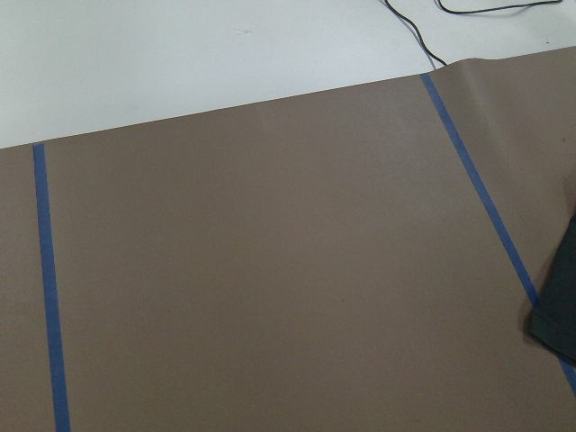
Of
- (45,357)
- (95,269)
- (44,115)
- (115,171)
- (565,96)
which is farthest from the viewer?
(44,115)

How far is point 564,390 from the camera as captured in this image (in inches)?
13.72

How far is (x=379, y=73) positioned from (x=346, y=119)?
0.659 feet

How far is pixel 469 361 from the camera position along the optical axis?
35.1 cm

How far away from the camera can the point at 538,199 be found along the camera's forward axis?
0.417m

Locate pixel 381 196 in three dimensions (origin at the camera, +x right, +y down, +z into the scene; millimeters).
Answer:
(89, -21, 402)

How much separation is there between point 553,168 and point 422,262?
0.608 feet

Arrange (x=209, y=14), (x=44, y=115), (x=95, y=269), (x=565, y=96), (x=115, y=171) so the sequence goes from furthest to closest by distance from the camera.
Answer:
(x=209, y=14)
(x=44, y=115)
(x=565, y=96)
(x=115, y=171)
(x=95, y=269)

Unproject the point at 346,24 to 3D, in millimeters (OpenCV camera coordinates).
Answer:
(87, -287, 620)

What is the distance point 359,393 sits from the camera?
33.4cm

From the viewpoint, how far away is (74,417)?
12.16 inches

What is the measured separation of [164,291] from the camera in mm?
350

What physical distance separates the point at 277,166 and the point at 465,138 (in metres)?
0.201

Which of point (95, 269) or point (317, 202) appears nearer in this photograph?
point (95, 269)

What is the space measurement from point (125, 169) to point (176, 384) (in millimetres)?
197

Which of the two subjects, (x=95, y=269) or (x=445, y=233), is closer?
(x=95, y=269)

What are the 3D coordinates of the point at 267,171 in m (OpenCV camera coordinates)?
(-0.020, -0.045, 0.401)

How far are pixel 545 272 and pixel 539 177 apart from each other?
3.99 inches

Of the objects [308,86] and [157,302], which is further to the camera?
[308,86]

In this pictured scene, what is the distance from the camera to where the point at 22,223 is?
1.182 ft

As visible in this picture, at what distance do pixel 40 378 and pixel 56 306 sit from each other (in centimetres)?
5.5

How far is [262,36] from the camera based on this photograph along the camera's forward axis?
0.595 metres

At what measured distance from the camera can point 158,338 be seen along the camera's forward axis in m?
0.335
